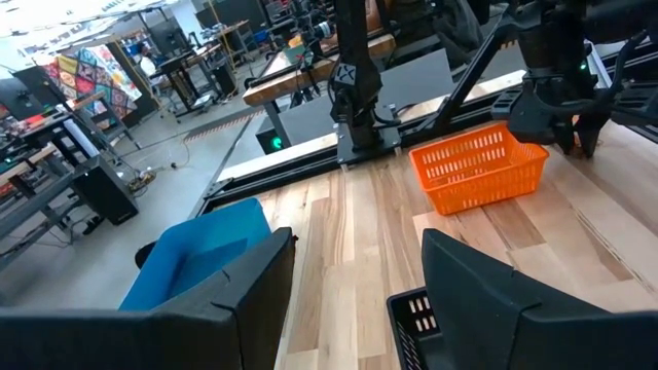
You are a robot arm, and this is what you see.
> What's the depth to pixel (144, 158)?
a) 7.16 m
b) 11.18 m
c) 4.59 m
c
> Given pixel (409, 326) and pixel (384, 189), return the one closer to the camera.
a) pixel (384, 189)
b) pixel (409, 326)
b
> In three-dimensional space, how far apart are pixel (144, 158) and pixel (205, 108)?
a) 1.39 m
b) 3.44 m
c) 5.42 m
d) 2.19 m
a
